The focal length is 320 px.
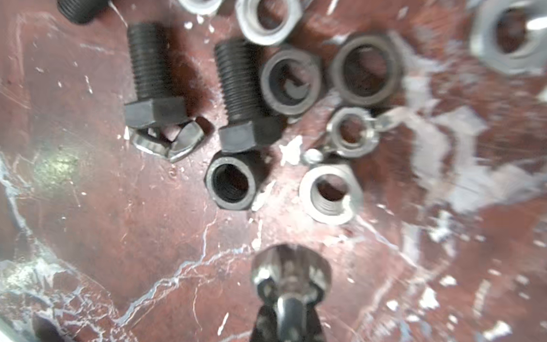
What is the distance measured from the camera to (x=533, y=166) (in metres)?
0.115

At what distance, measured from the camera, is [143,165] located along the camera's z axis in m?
0.167

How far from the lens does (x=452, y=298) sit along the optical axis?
14.0 centimetres

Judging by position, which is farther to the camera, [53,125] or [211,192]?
[53,125]

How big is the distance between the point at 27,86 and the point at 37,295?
0.416 feet

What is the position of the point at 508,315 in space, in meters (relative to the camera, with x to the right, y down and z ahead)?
(0.095, 0.054, 0.135)

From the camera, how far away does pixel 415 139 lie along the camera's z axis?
0.408 feet

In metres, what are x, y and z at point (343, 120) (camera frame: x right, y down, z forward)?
(0.027, -0.019, 0.126)

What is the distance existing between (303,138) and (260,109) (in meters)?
0.024

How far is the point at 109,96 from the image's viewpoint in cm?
16.1

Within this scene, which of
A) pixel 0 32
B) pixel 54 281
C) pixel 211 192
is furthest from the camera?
pixel 54 281

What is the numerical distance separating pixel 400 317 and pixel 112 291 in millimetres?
158

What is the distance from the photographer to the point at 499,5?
0.093 m

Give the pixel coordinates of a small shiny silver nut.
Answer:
(291, 272)

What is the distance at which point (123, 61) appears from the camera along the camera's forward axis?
6.01 inches

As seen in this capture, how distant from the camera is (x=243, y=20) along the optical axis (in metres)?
0.116

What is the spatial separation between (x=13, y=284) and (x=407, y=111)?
261mm

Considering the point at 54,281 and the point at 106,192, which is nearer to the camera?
the point at 106,192
